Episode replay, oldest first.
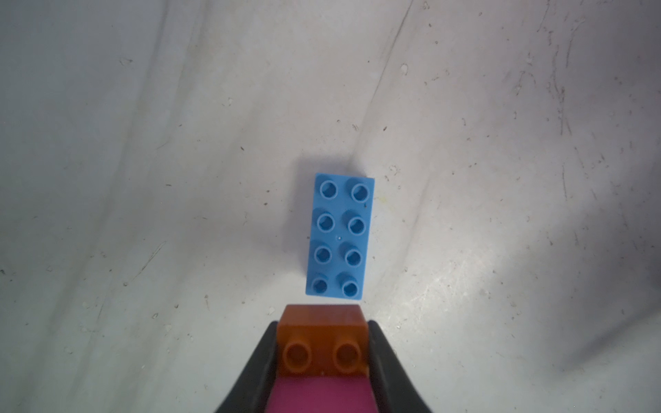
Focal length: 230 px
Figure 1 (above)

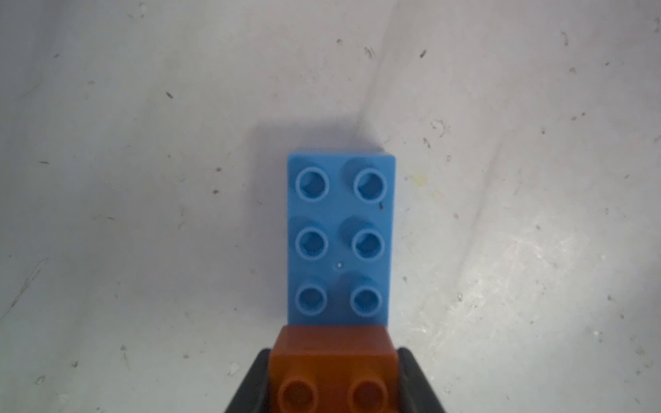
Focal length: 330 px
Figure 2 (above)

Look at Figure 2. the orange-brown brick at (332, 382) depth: 8.0 centimetres
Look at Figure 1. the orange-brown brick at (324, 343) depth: 7.7 centimetres
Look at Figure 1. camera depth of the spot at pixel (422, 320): 14.9 centimetres
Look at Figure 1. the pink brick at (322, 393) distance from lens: 7.1 centimetres
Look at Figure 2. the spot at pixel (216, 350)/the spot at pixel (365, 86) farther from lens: the spot at pixel (216, 350)
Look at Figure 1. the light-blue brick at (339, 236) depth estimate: 12.4 centimetres
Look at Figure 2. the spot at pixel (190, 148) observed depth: 11.3 centimetres
